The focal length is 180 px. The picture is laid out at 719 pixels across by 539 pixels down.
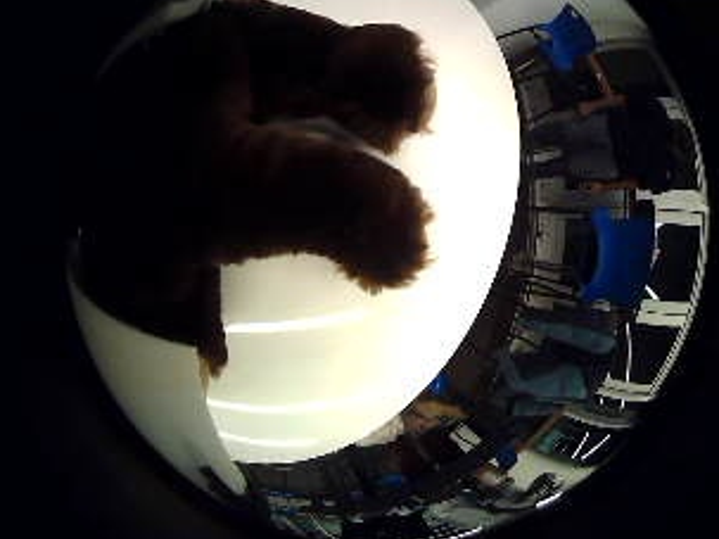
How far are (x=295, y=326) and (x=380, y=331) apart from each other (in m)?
0.05

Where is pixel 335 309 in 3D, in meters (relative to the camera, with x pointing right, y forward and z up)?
(-0.013, 0.099, -0.022)

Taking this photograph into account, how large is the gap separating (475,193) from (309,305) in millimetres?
131

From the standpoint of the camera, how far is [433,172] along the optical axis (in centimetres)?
9.2

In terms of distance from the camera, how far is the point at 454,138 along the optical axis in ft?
0.29

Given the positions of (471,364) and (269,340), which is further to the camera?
(471,364)

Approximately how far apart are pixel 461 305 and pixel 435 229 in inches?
2.64

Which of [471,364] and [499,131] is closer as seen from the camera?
[499,131]

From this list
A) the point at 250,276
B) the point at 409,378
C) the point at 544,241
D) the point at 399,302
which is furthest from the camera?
the point at 544,241

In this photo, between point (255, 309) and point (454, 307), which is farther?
point (454, 307)

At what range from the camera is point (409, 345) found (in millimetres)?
122

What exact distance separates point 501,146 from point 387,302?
0.540 ft

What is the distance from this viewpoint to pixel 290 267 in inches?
3.41

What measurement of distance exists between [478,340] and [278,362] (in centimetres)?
188.5

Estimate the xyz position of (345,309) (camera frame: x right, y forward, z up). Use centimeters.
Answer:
(-0.8, 10.1, -2.2)

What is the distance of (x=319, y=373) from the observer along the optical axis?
0.11m

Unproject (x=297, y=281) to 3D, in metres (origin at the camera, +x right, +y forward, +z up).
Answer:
(-0.030, 0.089, -0.007)

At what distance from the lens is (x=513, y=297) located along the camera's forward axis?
1.07m

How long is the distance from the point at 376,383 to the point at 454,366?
1743mm

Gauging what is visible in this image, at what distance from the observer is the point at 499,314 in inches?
58.75

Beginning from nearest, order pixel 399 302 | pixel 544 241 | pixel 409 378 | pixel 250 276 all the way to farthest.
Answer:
pixel 250 276
pixel 399 302
pixel 409 378
pixel 544 241

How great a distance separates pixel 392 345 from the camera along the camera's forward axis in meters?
0.12

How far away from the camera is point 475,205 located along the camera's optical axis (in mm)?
107
